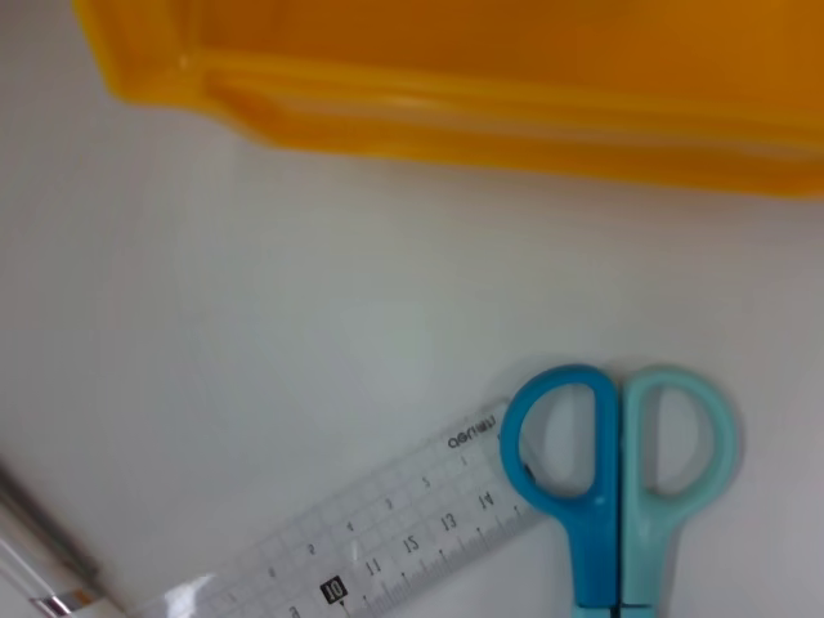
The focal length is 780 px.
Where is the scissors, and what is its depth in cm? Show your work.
Position in the image: (619, 524)
Edge pixels: (519, 491), (721, 491)
Size in pixels = 721 - 519 = 202 px
Real size ≈ 4.7 cm
Depth = focal length * real size / size in pixels = 780 * 4.7 / 202 = 18.1 cm
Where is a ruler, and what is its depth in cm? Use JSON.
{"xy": [370, 547], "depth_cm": 18.3}
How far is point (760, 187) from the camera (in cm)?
15.0
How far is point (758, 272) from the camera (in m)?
0.181
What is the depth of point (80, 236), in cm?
18.4
